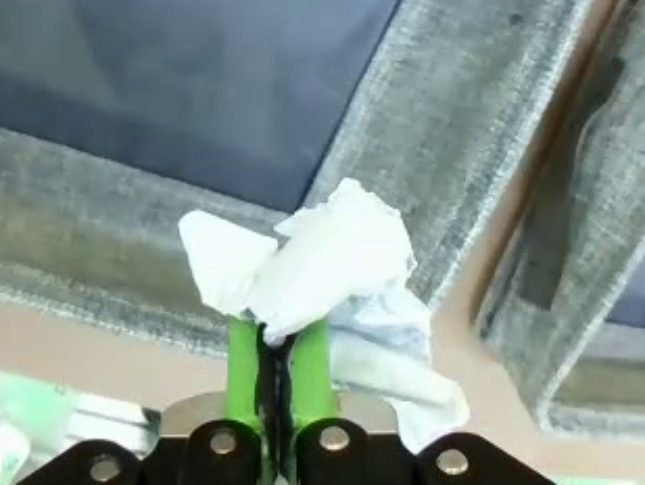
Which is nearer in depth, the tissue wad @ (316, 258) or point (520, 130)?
The tissue wad @ (316, 258).
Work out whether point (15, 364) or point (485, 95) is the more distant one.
Point (15, 364).
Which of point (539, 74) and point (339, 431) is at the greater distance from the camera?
Point (539, 74).
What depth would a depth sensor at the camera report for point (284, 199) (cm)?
About 34.6 centimeters.
